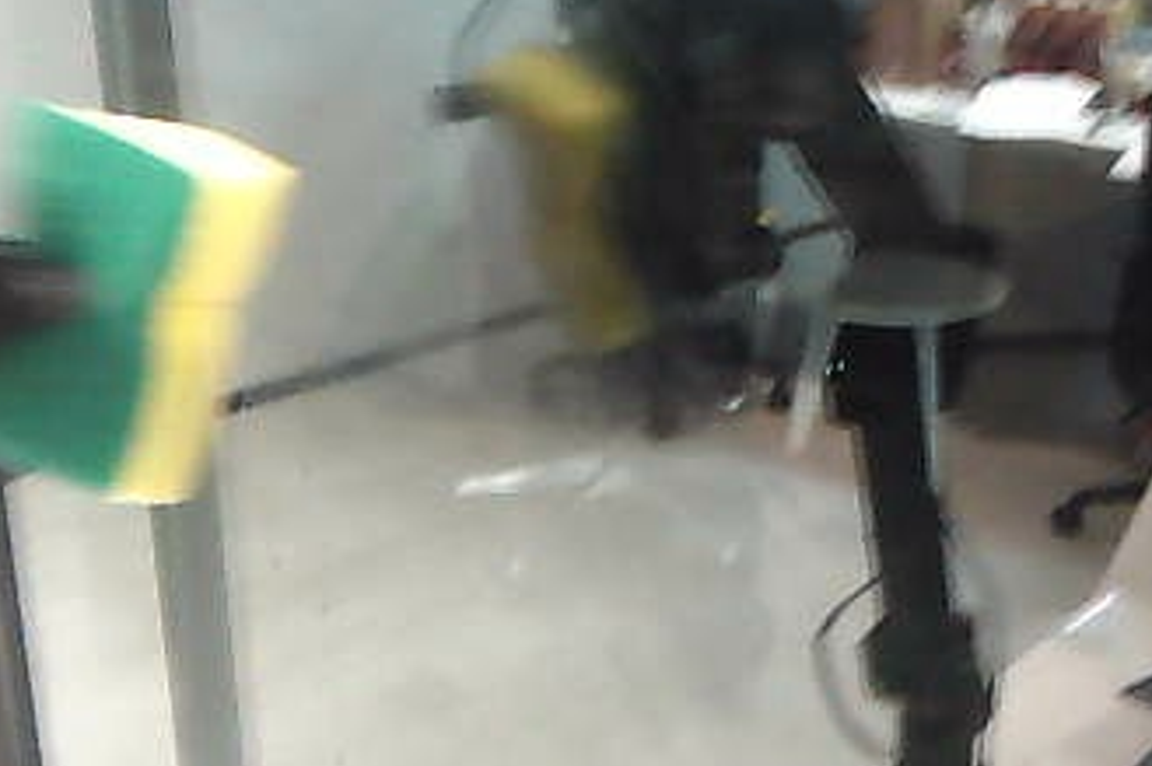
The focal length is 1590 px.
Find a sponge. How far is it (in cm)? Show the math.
Position in the image: (159, 208)
Edge pixels: (45, 469), (157, 122)
Size in pixels = √((157 - 45)² + (469 - 122)²) = 365 px
True size ≈ 10.4 cm
Depth = focal length · true size / size in pixels = 1590 · 10.4 / 365 = 45.3 cm
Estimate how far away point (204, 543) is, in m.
0.746
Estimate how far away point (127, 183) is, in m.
0.445
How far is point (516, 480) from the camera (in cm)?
366.0
